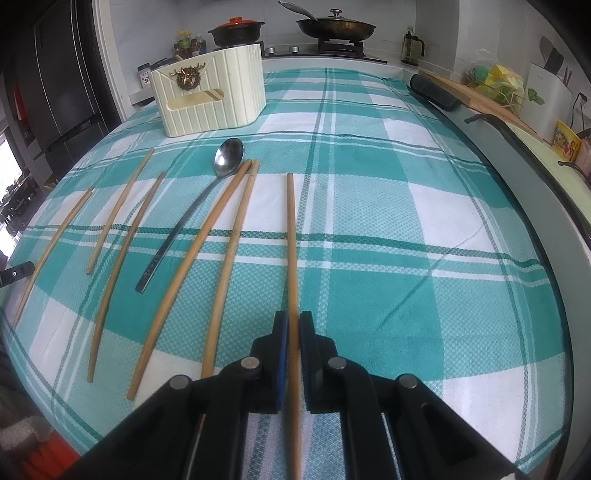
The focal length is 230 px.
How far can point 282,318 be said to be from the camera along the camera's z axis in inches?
4.17

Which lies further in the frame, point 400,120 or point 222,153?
point 400,120

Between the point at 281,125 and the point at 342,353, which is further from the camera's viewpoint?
the point at 281,125

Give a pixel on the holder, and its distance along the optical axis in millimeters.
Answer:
(209, 98), 260 millimeters

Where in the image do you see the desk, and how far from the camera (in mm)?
[408, 222], 167 mm

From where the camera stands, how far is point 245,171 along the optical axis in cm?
21.5

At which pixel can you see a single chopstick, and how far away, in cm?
(292, 237), 16.1 cm

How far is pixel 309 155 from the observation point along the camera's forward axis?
23.2cm

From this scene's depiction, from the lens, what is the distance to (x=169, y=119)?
281mm

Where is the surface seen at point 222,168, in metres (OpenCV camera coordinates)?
(-0.072, -0.073, 0.214)

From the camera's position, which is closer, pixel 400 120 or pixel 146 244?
pixel 146 244

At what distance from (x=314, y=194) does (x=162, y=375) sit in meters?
0.174

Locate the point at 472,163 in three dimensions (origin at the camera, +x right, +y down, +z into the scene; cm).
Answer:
(24.8, -11.4, 23.9)

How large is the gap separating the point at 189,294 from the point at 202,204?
3.44 inches

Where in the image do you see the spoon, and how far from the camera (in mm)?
[228,157], 214 mm

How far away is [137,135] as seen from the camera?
1.170 feet

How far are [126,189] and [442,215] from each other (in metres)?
0.343

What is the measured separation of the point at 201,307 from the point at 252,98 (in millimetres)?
290

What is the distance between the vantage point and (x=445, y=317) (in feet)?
0.377

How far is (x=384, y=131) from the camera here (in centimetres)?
27.4

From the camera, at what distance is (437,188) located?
0.196 meters
